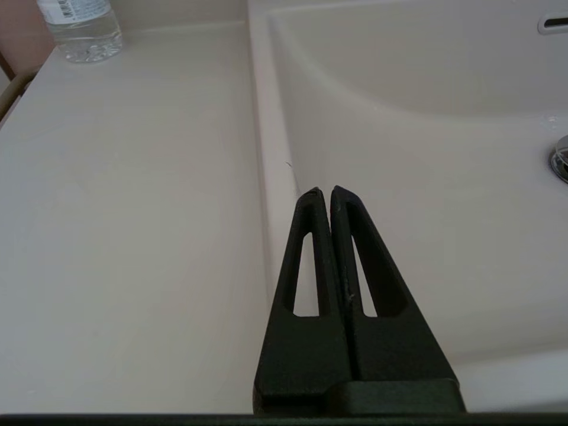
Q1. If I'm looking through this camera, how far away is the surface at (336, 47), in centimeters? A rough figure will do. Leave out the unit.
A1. 37

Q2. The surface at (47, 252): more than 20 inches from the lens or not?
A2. No.

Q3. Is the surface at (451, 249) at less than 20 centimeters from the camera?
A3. No.

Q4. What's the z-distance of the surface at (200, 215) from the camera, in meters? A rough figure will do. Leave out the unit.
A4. 0.28

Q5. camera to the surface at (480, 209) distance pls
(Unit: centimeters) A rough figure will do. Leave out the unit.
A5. 34

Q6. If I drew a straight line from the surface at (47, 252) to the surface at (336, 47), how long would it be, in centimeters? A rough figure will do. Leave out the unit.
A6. 30

